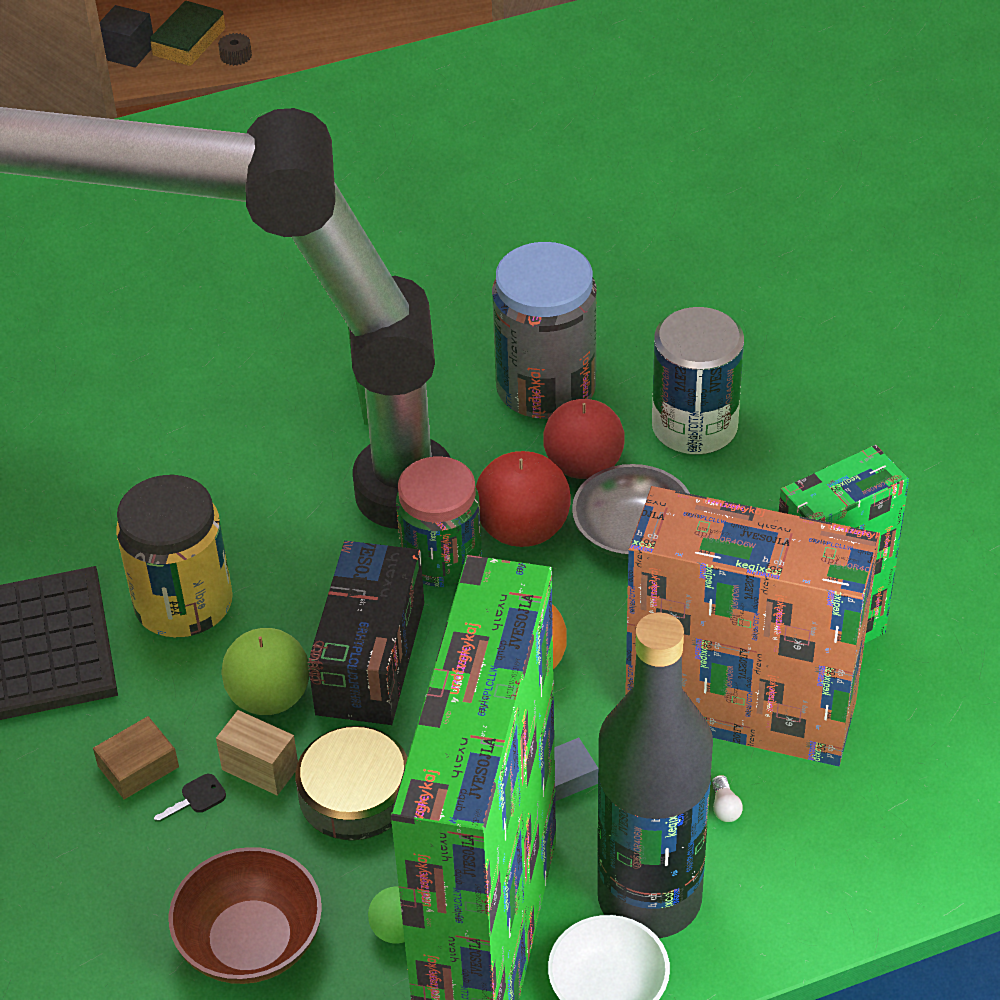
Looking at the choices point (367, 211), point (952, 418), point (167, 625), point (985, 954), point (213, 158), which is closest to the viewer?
point (213, 158)

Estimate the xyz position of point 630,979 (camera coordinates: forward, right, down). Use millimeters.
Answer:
(1608, 92, 336)

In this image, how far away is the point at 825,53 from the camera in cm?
232.5

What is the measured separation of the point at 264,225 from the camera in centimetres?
165.6

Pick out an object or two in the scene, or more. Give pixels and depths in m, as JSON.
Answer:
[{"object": "bottle", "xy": [654, 790], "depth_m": 1.500}, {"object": "key", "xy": [197, 796], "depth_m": 1.724}]

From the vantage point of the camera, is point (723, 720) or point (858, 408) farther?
point (858, 408)

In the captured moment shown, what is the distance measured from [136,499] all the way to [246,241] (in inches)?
17.71

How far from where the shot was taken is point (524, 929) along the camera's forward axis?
157.8cm

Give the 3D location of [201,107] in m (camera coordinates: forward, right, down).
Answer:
(2.294, -0.299, -0.393)

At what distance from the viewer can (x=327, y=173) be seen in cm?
164.1

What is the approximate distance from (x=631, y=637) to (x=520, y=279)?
0.366 metres

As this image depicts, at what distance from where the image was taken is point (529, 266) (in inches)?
75.52

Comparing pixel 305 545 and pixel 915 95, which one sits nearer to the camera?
pixel 305 545

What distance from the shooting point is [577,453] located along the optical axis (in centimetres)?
189.5

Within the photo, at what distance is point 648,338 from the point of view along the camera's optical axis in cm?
205.1

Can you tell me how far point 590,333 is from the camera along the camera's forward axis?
1935mm

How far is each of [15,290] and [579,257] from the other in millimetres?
550

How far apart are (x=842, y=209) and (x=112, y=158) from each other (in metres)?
0.772
